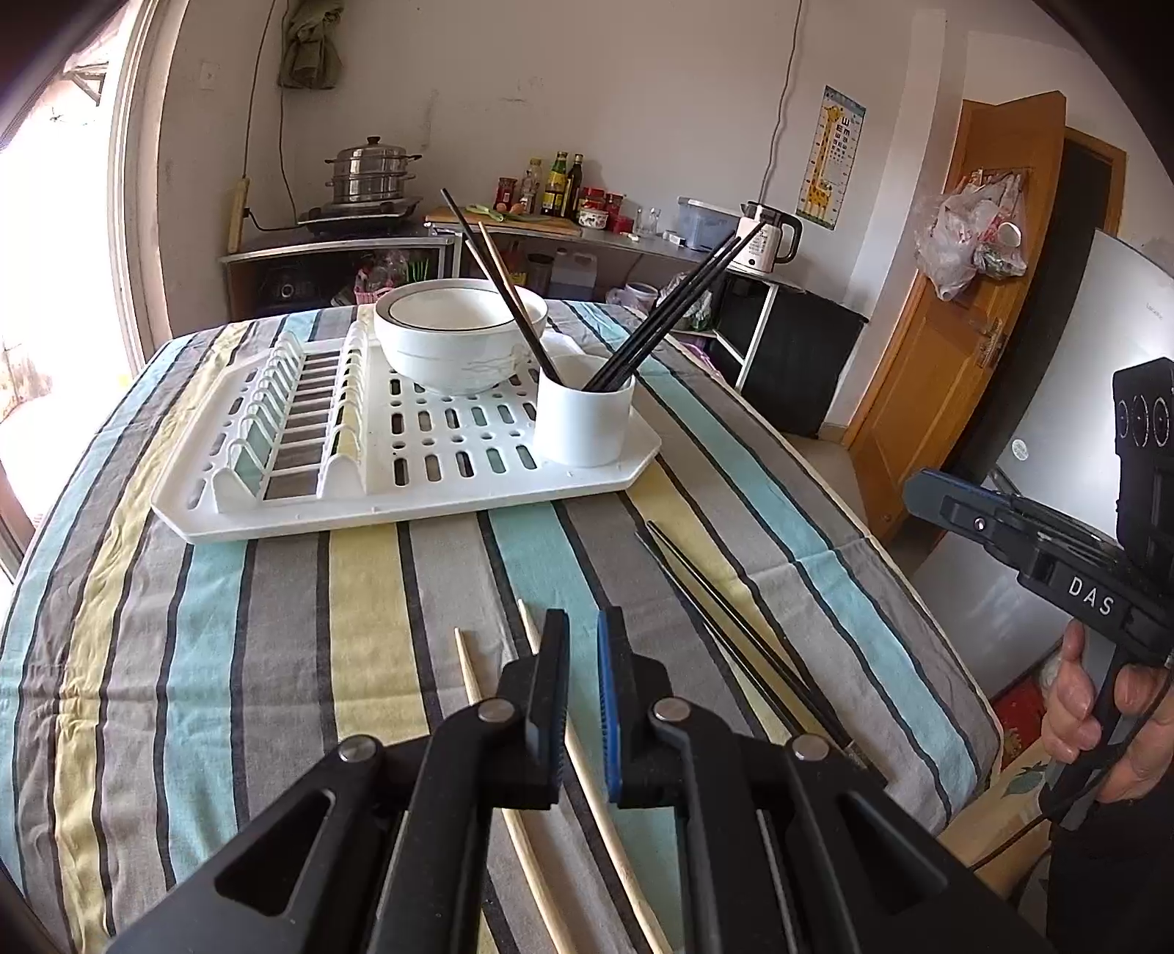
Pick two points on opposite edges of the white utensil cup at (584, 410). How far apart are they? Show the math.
Real span ≈ 6.4 cm
Edge pixels: (536, 405), (628, 416)
Apparent span = √((628 − 536)² + (416 − 405)²) = 93 px
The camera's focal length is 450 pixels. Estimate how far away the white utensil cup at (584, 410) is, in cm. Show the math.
Distance = focal length × real span ÷ apparent span = 450 × 6.4 ÷ 93 = 31.0 cm
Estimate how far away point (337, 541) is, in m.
0.24
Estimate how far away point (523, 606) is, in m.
0.24
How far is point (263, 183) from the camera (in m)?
0.90
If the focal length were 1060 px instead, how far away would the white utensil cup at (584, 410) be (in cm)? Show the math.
Distance = focal length × real span ÷ apparent span = 1060 × 6.4 ÷ 93 = 72.9 cm
